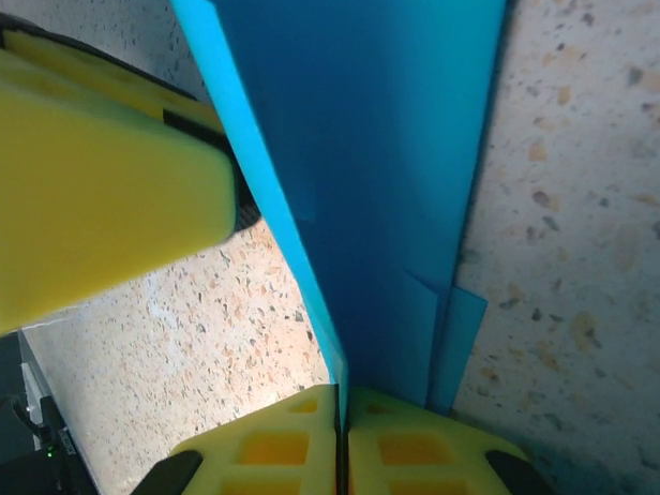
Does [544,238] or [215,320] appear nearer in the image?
[544,238]

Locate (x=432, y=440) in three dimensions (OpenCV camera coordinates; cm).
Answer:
(1.7, 3.1, 6.7)

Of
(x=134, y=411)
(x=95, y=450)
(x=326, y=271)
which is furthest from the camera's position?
(x=95, y=450)

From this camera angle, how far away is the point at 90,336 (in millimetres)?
286

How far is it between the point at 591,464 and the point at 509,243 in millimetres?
34

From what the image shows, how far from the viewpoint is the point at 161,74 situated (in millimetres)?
145

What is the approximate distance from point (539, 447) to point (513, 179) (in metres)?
0.042

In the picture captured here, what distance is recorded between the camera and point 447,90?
0.062 m

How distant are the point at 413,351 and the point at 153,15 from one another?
14.1 centimetres

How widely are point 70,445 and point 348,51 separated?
48.1 centimetres

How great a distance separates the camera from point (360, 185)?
2.78 inches

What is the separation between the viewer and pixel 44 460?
395 mm

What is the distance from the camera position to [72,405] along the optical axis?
382 mm

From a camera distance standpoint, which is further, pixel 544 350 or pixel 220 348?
pixel 220 348

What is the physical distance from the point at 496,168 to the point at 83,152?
0.059m

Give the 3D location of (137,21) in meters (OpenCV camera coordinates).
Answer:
(-0.070, -0.083, 0.154)

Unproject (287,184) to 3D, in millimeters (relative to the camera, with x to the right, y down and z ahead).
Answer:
(-7, -10, 70)

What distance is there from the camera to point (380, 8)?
0.060 metres

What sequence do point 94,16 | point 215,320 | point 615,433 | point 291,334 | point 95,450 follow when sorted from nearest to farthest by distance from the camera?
1. point 615,433
2. point 291,334
3. point 215,320
4. point 94,16
5. point 95,450

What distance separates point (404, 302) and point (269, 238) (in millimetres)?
49

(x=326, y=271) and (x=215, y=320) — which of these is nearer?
(x=326, y=271)

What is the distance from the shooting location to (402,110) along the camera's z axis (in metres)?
0.065

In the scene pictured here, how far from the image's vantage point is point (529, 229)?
6.2 centimetres
